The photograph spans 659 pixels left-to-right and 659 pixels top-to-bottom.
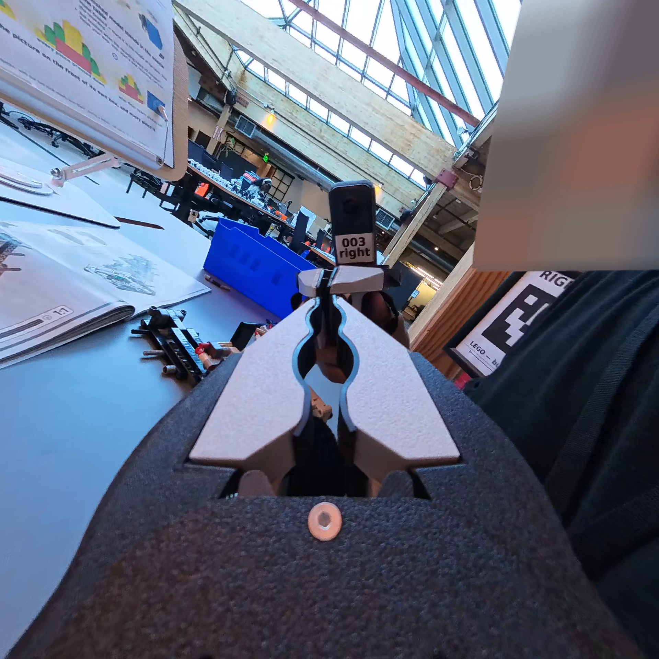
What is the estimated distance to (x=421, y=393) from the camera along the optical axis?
81 mm

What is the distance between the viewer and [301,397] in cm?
7.9

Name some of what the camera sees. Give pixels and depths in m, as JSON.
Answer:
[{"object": "booklet", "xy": [71, 285], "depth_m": 0.240}]

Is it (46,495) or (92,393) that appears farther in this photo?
(92,393)

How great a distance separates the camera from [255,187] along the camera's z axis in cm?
436.3

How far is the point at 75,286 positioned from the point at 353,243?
0.26m

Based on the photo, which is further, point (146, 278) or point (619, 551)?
point (146, 278)

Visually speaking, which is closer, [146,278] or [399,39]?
[146,278]

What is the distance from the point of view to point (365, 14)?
482.6 cm

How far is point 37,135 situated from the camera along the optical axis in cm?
339.3

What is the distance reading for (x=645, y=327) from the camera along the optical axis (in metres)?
0.21

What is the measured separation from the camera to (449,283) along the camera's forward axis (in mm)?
923

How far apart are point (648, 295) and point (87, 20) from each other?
26.36 inches

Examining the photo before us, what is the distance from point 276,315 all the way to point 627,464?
48.7 centimetres

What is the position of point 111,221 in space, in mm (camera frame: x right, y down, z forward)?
(-364, -180, 462)

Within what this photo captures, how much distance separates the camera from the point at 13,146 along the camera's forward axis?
8.447 ft

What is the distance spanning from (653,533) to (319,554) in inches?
9.06

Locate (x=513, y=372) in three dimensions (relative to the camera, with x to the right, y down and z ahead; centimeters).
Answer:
(19.1, 4.5, 28.8)
